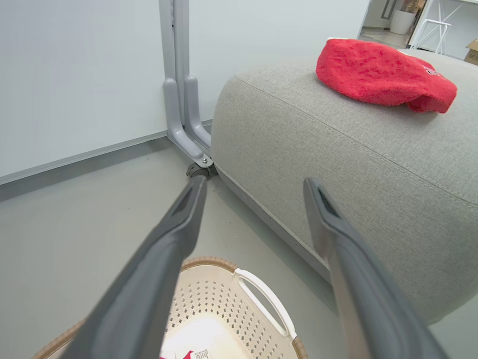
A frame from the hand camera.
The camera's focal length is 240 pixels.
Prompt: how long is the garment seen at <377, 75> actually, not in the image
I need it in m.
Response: 0.209 m

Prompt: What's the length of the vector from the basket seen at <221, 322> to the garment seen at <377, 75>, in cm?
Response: 47.8 cm

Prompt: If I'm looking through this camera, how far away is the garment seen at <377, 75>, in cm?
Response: 37.3 cm

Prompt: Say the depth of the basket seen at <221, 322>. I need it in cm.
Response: 41.6 cm

